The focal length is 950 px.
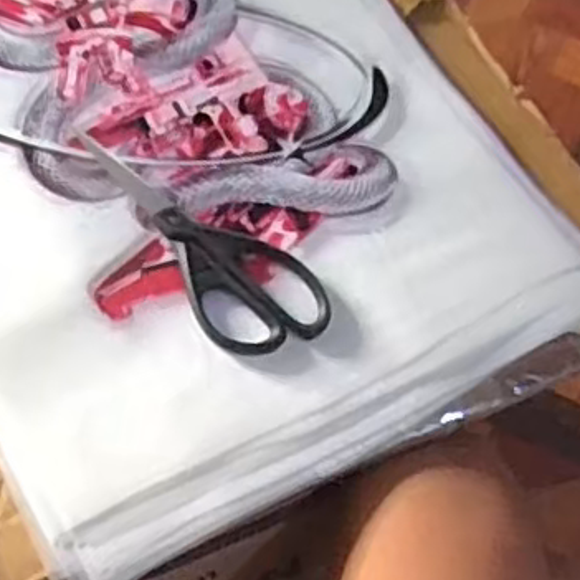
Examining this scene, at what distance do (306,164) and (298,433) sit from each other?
0.171 m

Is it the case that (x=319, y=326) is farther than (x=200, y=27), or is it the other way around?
(x=200, y=27)

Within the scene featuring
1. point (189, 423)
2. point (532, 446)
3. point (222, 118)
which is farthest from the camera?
point (532, 446)

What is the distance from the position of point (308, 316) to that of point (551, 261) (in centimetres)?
14.3

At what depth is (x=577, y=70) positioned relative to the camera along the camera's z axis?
4.367 feet

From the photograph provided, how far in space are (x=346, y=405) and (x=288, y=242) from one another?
0.106 metres

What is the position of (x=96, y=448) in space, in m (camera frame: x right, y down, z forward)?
(-0.103, 0.084, 0.492)

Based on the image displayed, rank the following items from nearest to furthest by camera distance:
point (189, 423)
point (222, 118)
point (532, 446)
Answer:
point (189, 423) → point (222, 118) → point (532, 446)

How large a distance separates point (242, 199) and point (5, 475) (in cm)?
21.2

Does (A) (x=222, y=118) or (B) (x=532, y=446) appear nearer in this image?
(A) (x=222, y=118)

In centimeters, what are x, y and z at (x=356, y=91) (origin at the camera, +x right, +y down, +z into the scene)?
(3.9, -12.1, 61.0)

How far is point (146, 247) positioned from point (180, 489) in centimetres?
14.6

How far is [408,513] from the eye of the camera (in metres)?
0.493

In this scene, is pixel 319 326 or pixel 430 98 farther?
pixel 430 98

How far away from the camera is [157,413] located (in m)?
0.503

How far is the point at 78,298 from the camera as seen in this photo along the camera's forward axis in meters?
0.534

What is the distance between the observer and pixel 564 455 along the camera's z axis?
3.555 ft

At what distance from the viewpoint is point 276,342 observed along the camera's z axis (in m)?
0.524

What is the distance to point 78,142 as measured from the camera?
1.905 ft

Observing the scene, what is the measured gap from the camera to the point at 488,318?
0.541 meters

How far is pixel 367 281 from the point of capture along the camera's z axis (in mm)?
547

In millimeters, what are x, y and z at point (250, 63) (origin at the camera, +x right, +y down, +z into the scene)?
(-27, -141, 614)

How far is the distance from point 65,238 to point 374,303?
183 millimetres
